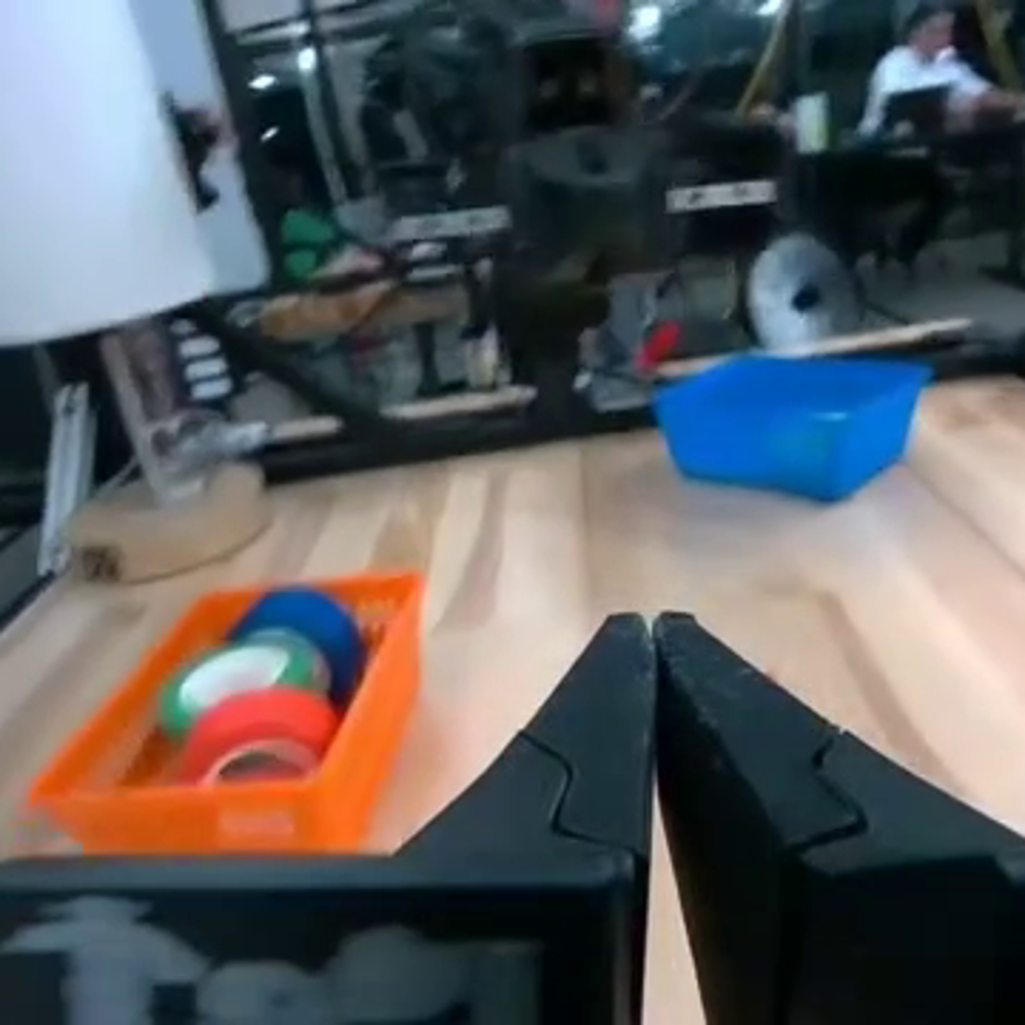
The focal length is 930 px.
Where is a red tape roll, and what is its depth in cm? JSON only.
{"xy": [263, 730], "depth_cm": 32.1}
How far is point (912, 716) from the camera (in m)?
0.37
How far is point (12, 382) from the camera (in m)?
3.63
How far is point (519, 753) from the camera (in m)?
0.07
